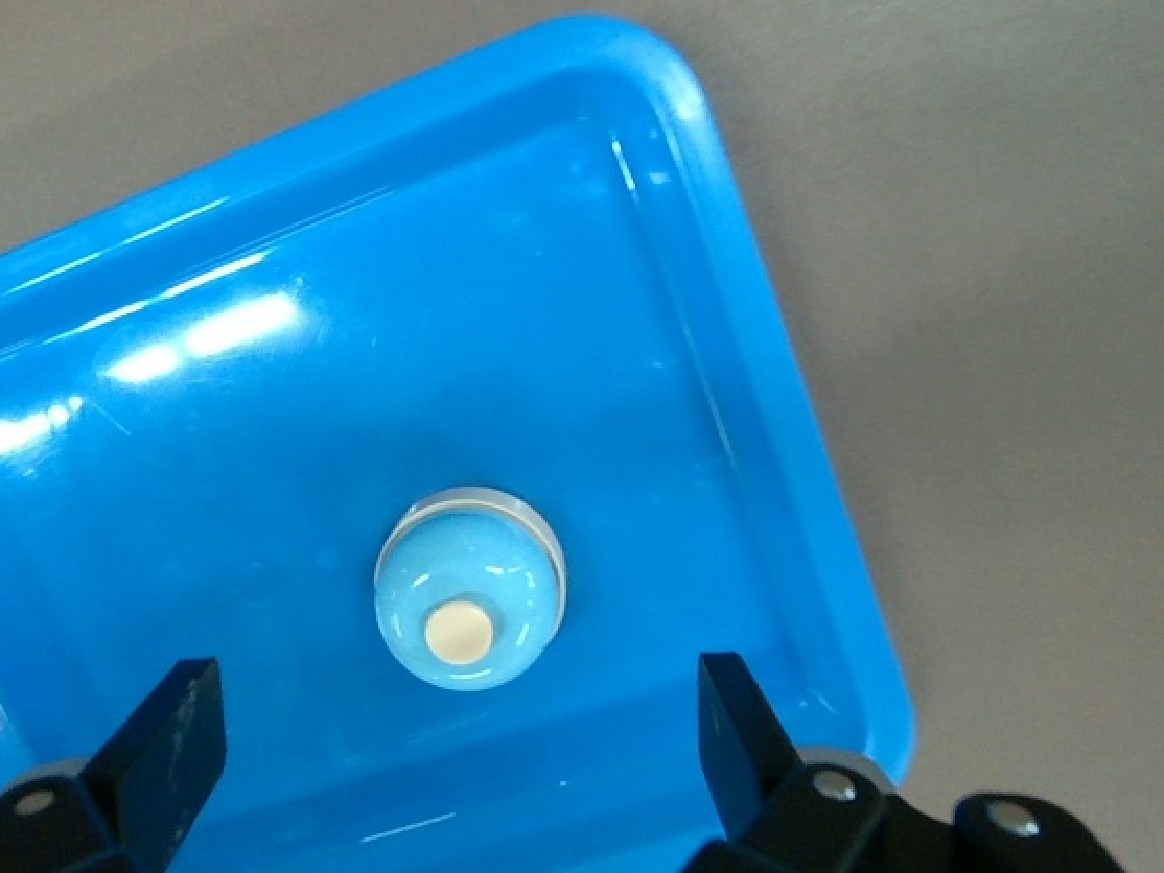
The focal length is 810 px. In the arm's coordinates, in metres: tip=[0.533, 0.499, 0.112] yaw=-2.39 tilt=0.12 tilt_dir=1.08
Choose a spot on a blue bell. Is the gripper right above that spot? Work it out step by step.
Blue bell: pixel (471, 587)
Spot straight below the gripper: (508, 520)
Offset right in the image ≈ -0.011 m
Offset up in the image ≈ -0.016 m
Image right, in the arm's axes = (cos(yaw), sin(yaw)) = (cos(-2.39), sin(-2.39)) = (-0.731, -0.683)
Image up, in the arm's axes = (-sin(yaw), cos(yaw)) = (0.683, -0.731)
Move = offset right * image right + offset up * image up = -0.011 * (-0.731, -0.683) + (-0.016) * (0.683, -0.731) = (-0.003, 0.019) m
Goal = tip + move = (0.533, 0.499) + (-0.003, 0.019) = (0.530, 0.518) m
Distance to move = sqrt((-0.003)^2 + 0.019^2) = 0.019 m
Lined up (within 0.02 m)? 0.019 < 0.02, so yes
